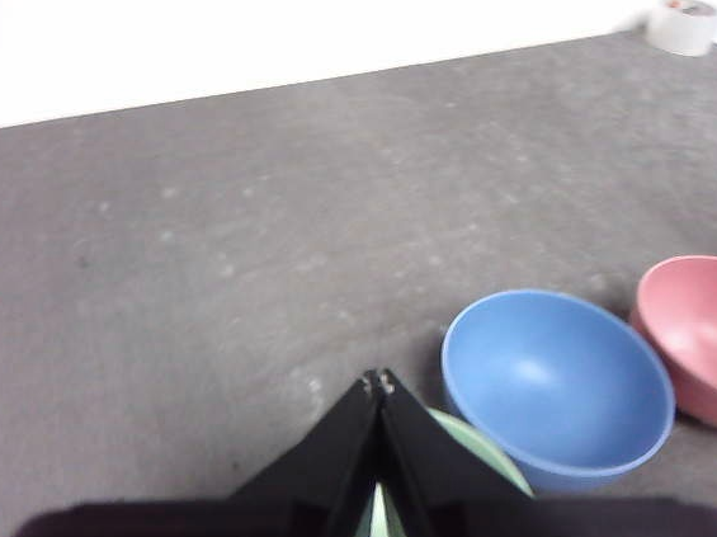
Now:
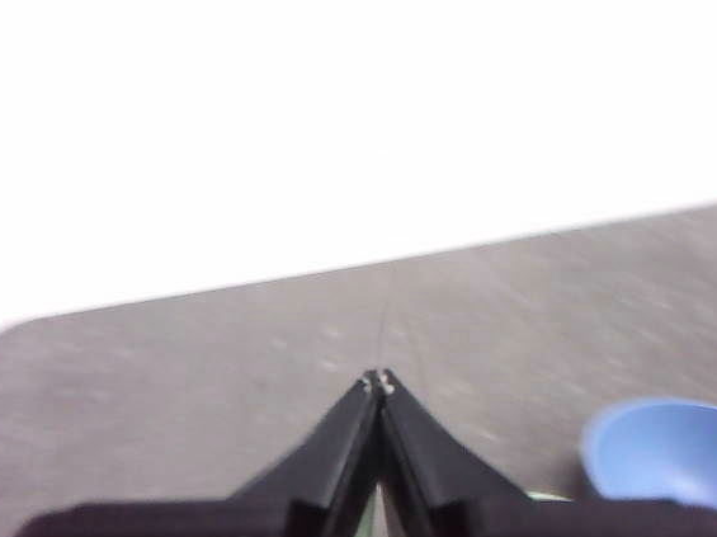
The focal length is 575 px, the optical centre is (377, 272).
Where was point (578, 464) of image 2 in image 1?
[431, 344]
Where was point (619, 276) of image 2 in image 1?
[485, 124]
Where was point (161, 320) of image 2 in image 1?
out of view
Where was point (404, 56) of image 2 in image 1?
out of view
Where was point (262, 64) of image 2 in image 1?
out of view
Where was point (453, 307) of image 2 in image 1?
[311, 160]
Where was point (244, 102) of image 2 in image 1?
out of view
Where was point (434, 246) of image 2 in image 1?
[289, 78]
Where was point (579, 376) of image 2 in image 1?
[438, 245]
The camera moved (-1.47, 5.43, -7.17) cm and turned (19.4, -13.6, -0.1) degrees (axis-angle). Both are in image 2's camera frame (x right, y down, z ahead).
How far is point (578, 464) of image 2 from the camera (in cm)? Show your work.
Same point in image 1: (431, 344)
Lens distortion: small
With the camera's turn undone = (431, 344) rotated by (-19.4, 13.6, 0.1) degrees = (590, 571)
Parallax in y = 571 - 464 = 107 px
Pixels from centre = 571 - 272 = 299 px
Depth = (focal length * move down - pixels from centre * move ahead) / parallax = (575 * 5.43 - 299 * (-7.17)) / 107 = (3122.25 - (-2143.83)) / 107 = 5266.08 / 107 = 49.2 cm
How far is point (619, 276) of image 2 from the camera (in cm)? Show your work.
Same point in image 1: (485, 124)
Lens distortion: small
With the camera's turn undone = (485, 124) rotated by (-19.4, 13.6, 0.1) degrees = (632, 320)
Parallax in y = 320 - 276 = 44 px
Pixels from centre = 320 - 272 = 48 px
Depth = (focal length * move down - pixels from centre * move ahead) / parallax = (575 * 5.43 - 48 * (-7.17)) / 44 = (3122.25 - (-344.16)) / 44 = 3466.41 / 44 = 78.8 cm
